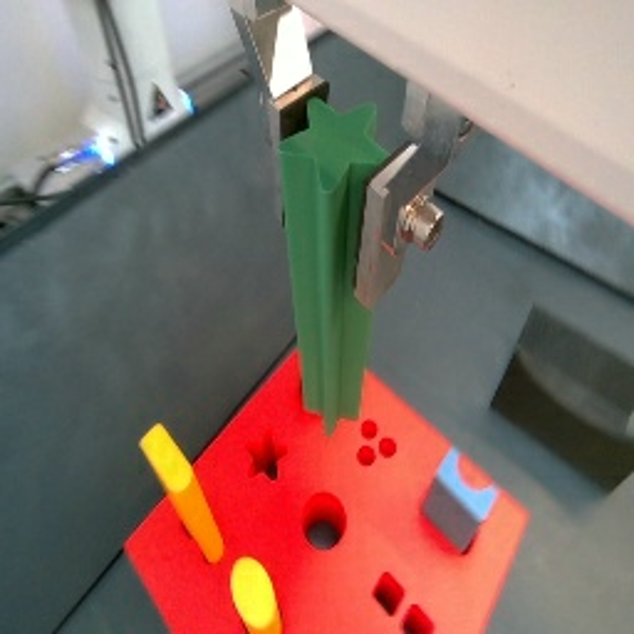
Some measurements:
Is it the surface at (499, 333) or the surface at (107, 437) that's farther from the camera?
1) the surface at (107, 437)
2) the surface at (499, 333)
Answer: 2)
Estimate the extra distance from the camera to the surface at (508, 182) compared with the surface at (521, 593).
1) 0.226 meters
2) 0.028 meters
3) 0.057 meters
4) 0.113 meters
Answer: 1)
Which is farther away in this picture, the surface at (120, 162) or the surface at (511, 251)?
1) the surface at (511, 251)
2) the surface at (120, 162)
Answer: 1)
I want to know how far the surface at (508, 182) is from the surface at (521, 593).
1) 0.136 meters
2) 0.409 meters
3) 0.236 meters
4) 0.078 meters
Answer: 2)
I want to know how far the surface at (169, 553) is from the camera.
1) 1.265 meters
2) 0.617 meters
3) 0.300 meters
4) 0.146 meters
Answer: 3)
